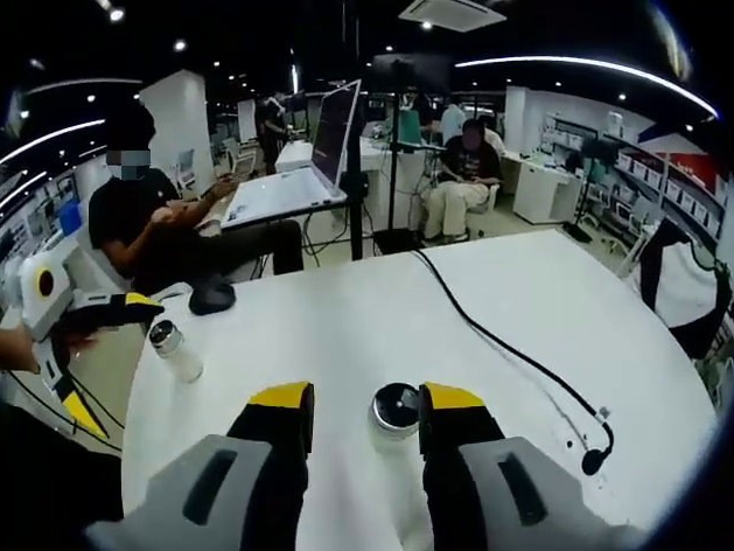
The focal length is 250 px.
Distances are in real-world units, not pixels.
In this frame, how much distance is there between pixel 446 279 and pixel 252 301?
363mm

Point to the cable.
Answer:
[509, 346]

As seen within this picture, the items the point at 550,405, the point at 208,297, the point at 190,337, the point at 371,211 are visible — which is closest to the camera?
the point at 550,405

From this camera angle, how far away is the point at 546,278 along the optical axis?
1.501ft

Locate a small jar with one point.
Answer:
[175,350]

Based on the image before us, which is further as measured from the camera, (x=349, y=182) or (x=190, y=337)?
(x=349, y=182)

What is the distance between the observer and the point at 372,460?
20.4 centimetres

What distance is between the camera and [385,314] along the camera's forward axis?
0.384 m

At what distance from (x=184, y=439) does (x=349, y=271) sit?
40.8cm

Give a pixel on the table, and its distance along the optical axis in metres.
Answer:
[381, 323], 0.368 metres

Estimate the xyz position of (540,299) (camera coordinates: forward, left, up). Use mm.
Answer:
(403, -349, -48)

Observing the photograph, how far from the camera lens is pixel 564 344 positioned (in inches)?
12.03

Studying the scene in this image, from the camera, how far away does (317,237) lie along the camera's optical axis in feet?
6.690

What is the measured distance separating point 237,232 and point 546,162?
150.04 inches

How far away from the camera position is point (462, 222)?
5.996 feet

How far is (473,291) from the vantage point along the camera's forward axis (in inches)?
16.86

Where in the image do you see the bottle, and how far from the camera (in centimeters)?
(395, 417), 16.8 centimeters

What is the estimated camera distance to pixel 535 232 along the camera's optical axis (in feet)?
2.162

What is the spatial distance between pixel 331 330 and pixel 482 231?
229.4 centimetres

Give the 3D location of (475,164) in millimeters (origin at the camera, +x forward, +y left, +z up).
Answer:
(1746, -900, 923)

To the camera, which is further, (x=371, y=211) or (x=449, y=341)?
(x=371, y=211)
